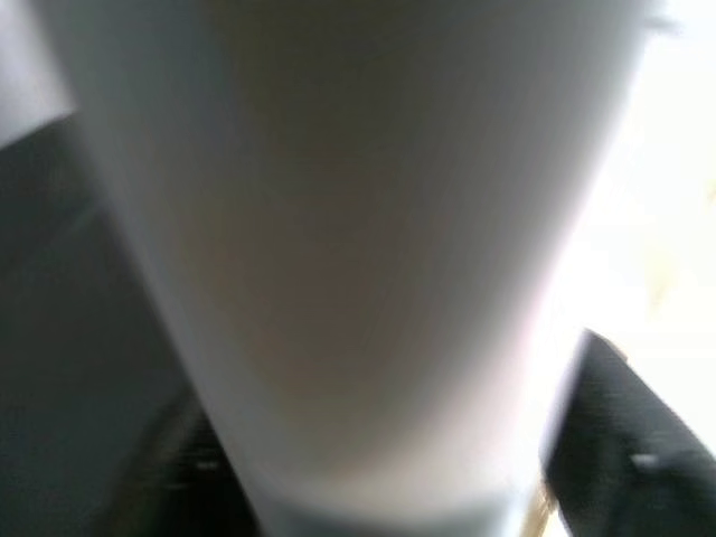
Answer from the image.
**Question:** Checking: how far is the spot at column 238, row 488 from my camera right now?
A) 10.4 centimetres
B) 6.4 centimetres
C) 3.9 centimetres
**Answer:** B)

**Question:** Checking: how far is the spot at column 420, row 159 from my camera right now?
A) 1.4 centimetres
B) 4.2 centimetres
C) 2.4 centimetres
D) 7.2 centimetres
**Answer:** B)

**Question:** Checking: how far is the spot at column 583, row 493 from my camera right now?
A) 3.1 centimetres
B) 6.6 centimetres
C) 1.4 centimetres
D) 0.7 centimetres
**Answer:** B)

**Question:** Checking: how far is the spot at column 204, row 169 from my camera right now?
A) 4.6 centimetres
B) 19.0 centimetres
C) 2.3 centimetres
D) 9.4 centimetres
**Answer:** A)

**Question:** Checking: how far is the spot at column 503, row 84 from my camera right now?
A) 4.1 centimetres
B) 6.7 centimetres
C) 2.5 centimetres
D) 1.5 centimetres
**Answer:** A)

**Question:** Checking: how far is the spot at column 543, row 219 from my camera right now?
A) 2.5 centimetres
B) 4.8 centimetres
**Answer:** B)

